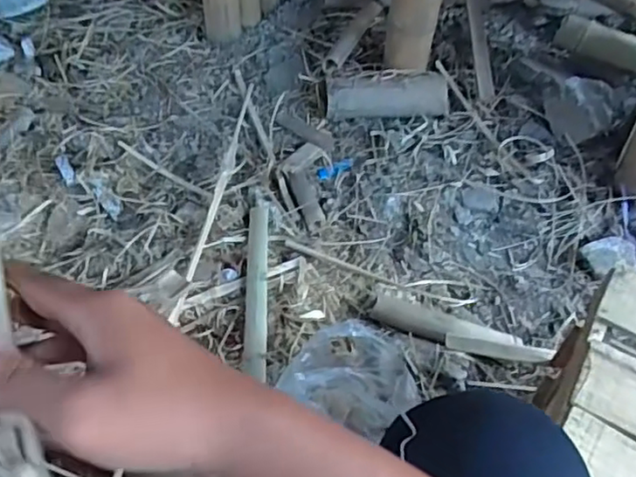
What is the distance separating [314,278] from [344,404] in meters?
0.257

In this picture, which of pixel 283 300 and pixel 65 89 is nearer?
pixel 283 300

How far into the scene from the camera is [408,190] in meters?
1.213

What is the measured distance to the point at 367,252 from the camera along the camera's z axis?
1.118 m

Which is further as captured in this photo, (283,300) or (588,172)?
(588,172)

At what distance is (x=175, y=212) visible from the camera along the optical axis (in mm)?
1135

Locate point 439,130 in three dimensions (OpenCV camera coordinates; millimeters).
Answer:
(255, -226, 1324)

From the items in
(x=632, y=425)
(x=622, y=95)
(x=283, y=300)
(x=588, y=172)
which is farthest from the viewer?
(x=622, y=95)

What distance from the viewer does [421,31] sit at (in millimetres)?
1267

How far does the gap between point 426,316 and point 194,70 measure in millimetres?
804

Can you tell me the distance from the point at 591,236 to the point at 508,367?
0.325 metres

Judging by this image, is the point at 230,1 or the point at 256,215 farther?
the point at 230,1

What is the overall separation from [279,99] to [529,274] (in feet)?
2.053

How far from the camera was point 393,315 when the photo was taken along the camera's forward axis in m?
1.002

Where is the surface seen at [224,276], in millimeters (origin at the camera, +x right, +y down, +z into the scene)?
(-157, 63, 1041)

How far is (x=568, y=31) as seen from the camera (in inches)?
57.79

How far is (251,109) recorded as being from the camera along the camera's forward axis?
133.4cm

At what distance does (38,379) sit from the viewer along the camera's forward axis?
0.261m

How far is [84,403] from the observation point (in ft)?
0.825

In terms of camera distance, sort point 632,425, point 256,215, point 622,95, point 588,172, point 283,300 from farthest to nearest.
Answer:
point 622,95 → point 588,172 → point 256,215 → point 283,300 → point 632,425

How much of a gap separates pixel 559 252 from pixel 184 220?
0.681 meters

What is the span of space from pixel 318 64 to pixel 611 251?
71.7cm

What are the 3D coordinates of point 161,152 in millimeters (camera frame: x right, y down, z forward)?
(-319, -175, 1266)
